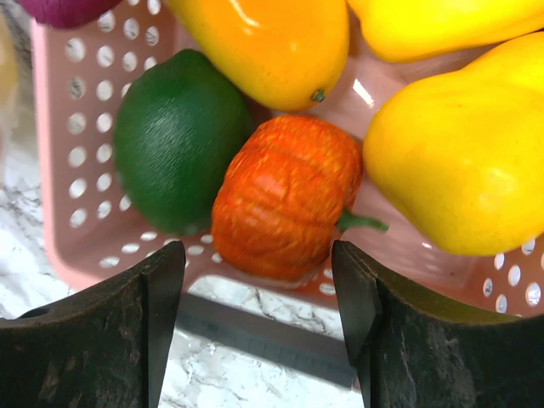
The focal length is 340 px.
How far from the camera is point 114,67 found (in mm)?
159

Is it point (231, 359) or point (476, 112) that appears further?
point (231, 359)

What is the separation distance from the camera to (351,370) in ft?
0.38

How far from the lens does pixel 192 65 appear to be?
14.8 centimetres

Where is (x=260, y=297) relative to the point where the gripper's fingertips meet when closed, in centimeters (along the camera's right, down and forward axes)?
(-0.2, 4.3, 7.5)

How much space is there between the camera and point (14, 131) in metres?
0.24

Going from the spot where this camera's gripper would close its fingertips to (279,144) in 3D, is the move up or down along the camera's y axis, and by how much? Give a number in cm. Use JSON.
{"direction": "up", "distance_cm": 4.2}

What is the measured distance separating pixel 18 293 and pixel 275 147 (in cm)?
29.2

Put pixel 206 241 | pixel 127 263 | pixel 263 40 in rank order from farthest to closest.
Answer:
pixel 206 241, pixel 127 263, pixel 263 40

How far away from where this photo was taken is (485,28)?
4.43 inches

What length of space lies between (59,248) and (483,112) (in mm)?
175

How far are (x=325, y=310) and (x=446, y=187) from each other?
5.04 inches

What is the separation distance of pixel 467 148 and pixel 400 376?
0.07 meters

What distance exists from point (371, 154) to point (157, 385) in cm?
11.4

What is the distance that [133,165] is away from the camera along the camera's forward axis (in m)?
0.15

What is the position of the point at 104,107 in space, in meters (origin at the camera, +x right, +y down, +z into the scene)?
(-0.081, -0.047, 0.159)

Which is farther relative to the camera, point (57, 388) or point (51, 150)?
point (51, 150)

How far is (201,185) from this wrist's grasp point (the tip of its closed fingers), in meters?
0.04

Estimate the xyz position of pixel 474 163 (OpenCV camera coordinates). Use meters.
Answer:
(0.064, -0.013, 0.105)

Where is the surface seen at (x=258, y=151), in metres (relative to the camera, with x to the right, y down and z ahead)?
(-0.006, -0.021, 0.133)

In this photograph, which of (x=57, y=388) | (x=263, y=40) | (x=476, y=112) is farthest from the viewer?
(x=263, y=40)

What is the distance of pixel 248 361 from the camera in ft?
0.79

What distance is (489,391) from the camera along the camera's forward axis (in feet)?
0.16

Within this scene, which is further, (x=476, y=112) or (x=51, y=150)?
(x=51, y=150)

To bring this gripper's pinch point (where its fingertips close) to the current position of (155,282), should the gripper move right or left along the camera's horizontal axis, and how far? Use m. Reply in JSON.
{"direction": "left", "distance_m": 0.031}

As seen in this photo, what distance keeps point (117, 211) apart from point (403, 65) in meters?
0.17

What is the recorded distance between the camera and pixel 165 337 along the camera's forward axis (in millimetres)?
117
